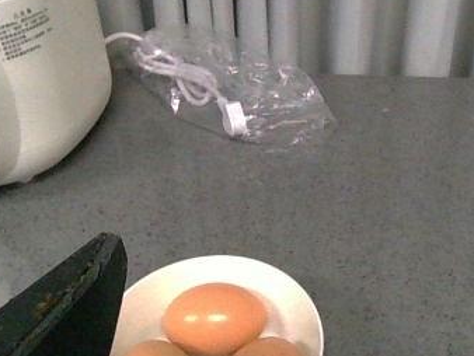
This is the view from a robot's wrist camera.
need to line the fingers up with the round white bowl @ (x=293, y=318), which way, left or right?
Left
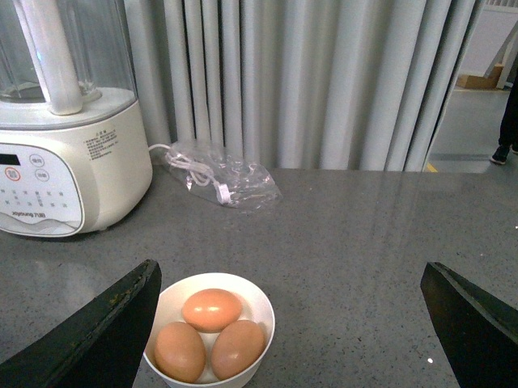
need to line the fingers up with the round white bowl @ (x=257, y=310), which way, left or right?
Left
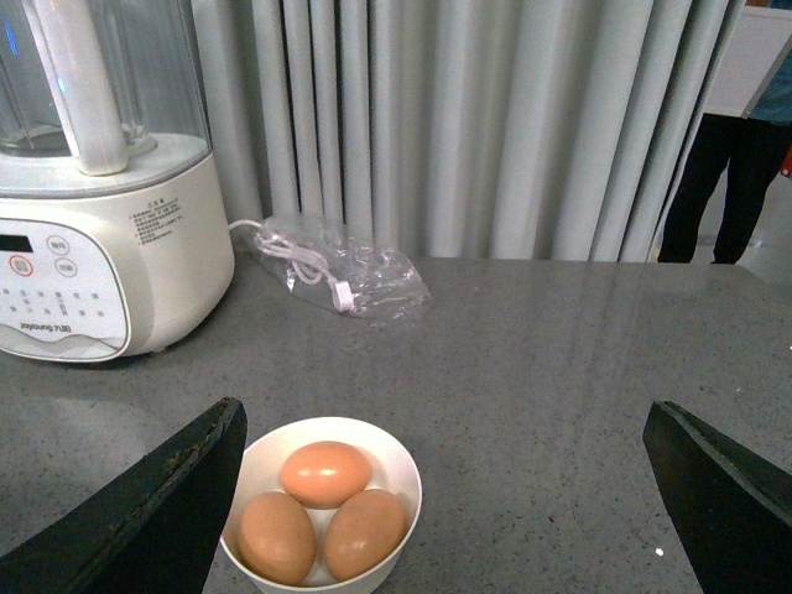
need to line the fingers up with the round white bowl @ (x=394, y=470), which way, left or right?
Left
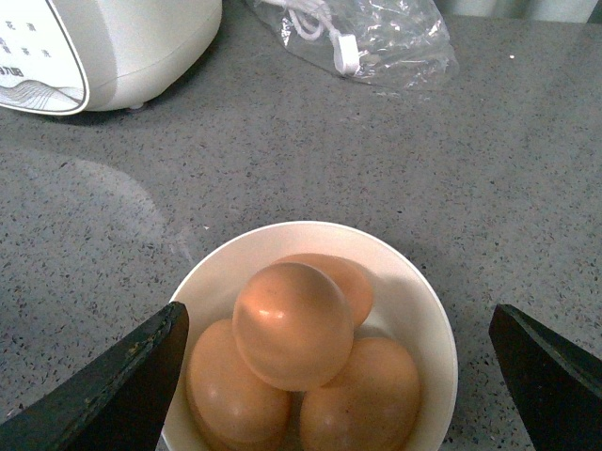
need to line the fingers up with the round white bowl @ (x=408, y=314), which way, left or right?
Right
